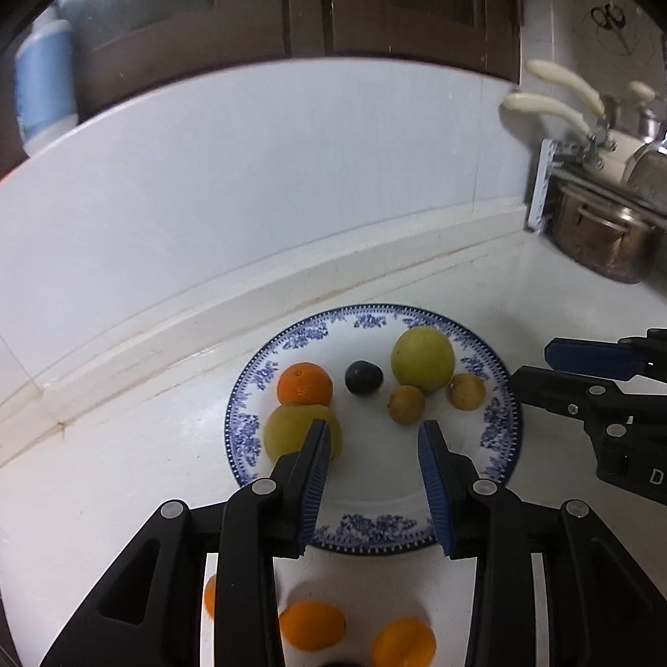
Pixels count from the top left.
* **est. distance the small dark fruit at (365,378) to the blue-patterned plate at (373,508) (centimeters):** 9.1
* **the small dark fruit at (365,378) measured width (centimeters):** 2.8
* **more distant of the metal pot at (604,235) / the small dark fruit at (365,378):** metal pot
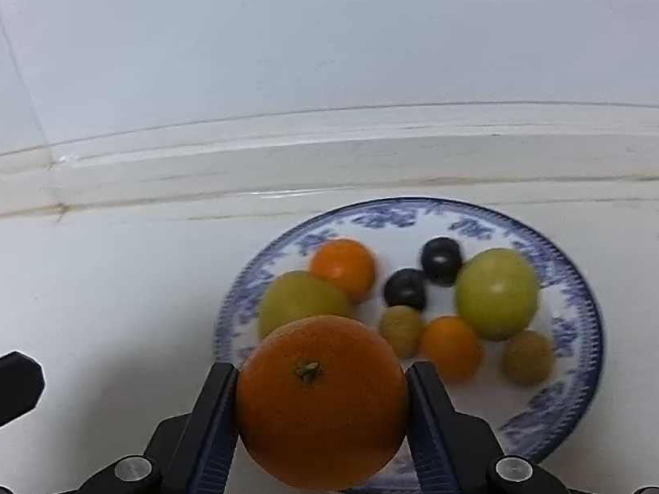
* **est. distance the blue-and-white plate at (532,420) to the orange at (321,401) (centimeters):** 16.3
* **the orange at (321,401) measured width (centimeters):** 3.6
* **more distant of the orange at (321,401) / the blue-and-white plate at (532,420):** blue-and-white plate
